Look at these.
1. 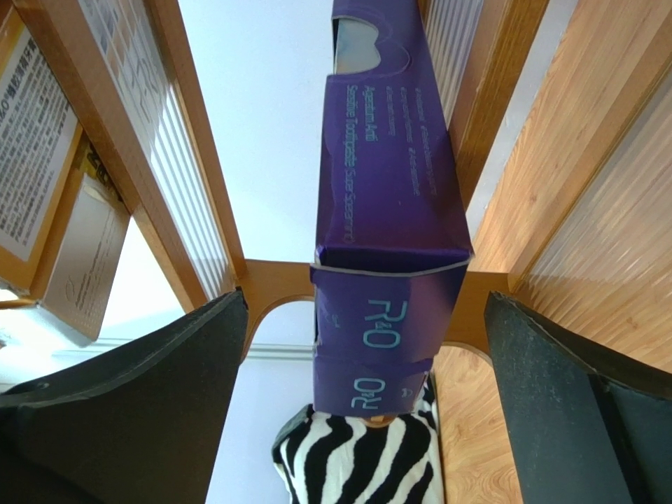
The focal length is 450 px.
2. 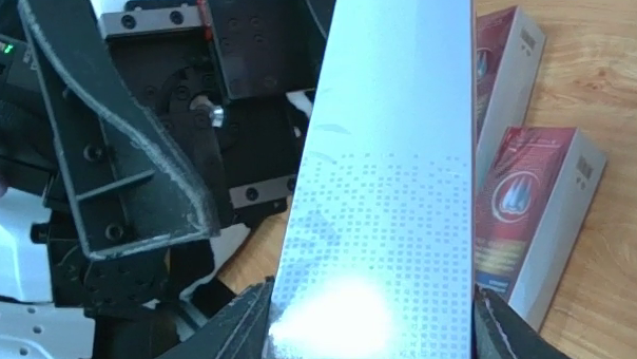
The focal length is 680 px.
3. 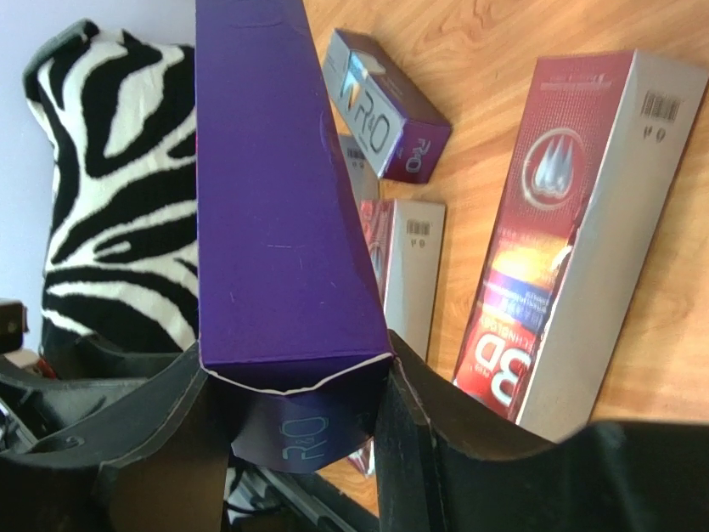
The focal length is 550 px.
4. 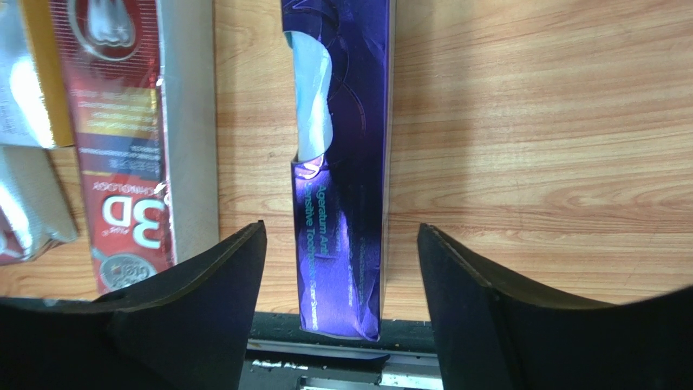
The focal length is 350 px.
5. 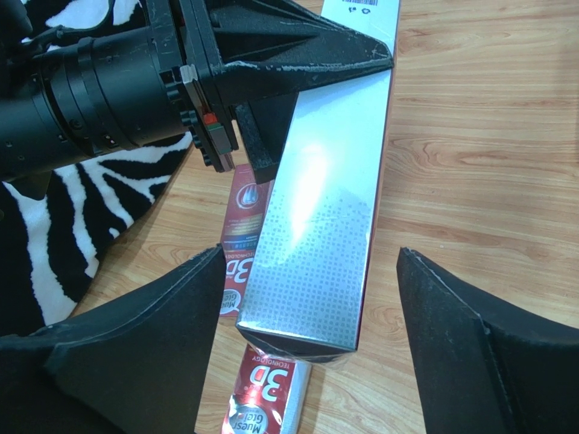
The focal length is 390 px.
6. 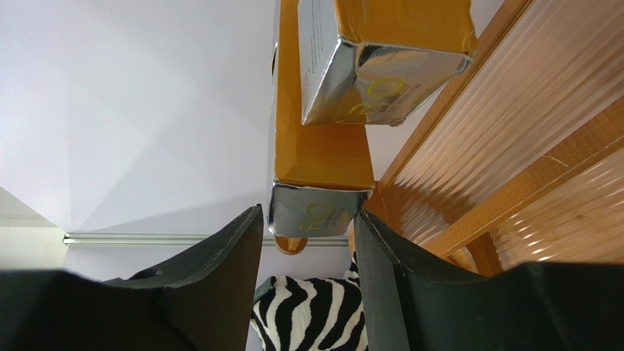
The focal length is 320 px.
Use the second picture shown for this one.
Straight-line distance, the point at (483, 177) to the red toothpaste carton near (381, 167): 31.5 centimeters.
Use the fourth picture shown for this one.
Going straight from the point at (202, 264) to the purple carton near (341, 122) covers 7.0 centimeters.
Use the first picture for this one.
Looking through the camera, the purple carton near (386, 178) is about 12.3 centimeters away.
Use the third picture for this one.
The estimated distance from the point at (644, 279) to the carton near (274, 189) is 18.9 centimeters.
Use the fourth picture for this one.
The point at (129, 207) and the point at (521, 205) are 20.0 centimeters apart.
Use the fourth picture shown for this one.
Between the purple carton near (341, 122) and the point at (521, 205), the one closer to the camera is the purple carton near (341, 122).
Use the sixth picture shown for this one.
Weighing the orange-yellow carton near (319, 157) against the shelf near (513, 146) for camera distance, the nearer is the orange-yellow carton.
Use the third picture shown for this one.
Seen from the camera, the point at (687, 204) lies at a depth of 23.7 centimeters.
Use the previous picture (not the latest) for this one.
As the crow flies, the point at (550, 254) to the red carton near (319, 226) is 29.1 centimeters.
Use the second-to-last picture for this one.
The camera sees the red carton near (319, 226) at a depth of 14.9 centimeters.
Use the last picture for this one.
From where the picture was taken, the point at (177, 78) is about 48.5 centimeters away.
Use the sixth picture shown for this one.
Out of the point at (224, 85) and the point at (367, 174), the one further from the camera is the point at (224, 85).
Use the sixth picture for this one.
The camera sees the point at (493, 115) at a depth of 44.6 centimeters.
